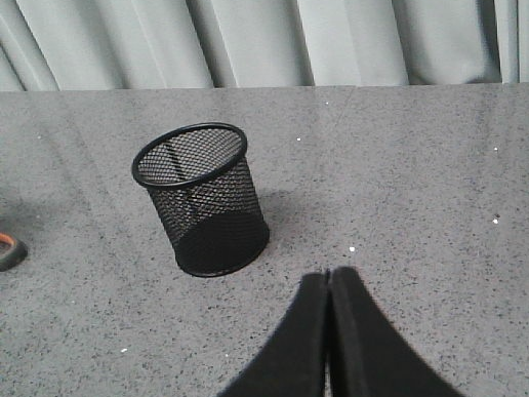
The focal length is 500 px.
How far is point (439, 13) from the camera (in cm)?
62.6
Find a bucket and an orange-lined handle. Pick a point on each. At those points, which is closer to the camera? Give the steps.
Bucket: pixel (202, 198), depth ≈ 36.2 cm
Orange-lined handle: pixel (8, 250), depth ≈ 46.7 cm
Depths: 36.2 < 46.7
Answer: bucket
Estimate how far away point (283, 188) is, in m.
0.493
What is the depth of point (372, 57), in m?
0.642
